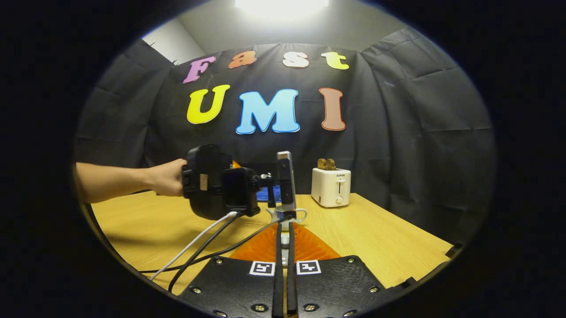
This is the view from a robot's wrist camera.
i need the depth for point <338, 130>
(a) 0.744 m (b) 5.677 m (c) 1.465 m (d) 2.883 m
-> a
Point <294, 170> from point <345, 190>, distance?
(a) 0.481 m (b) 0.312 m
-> b
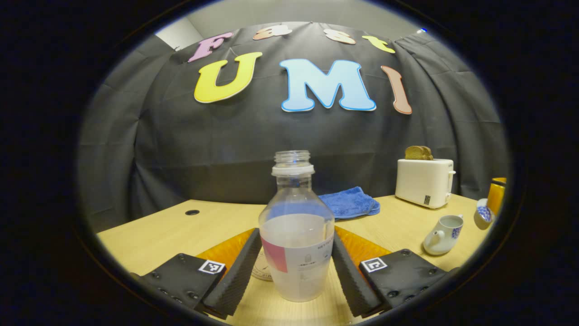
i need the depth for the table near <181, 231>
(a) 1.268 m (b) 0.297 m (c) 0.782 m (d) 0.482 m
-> b
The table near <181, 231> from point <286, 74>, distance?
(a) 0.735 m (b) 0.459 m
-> a
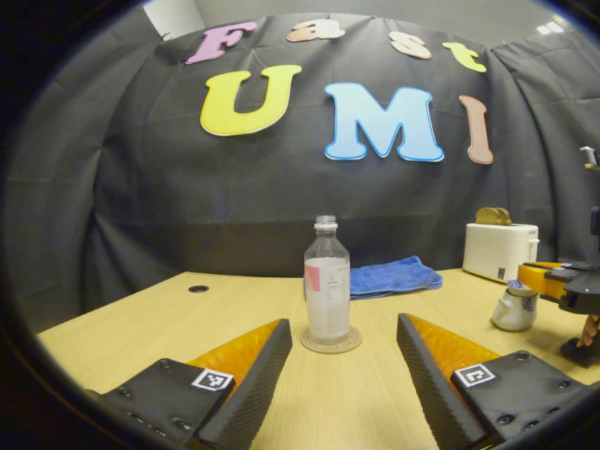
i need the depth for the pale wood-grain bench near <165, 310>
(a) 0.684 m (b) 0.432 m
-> b
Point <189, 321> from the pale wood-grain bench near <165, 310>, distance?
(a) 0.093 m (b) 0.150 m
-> a
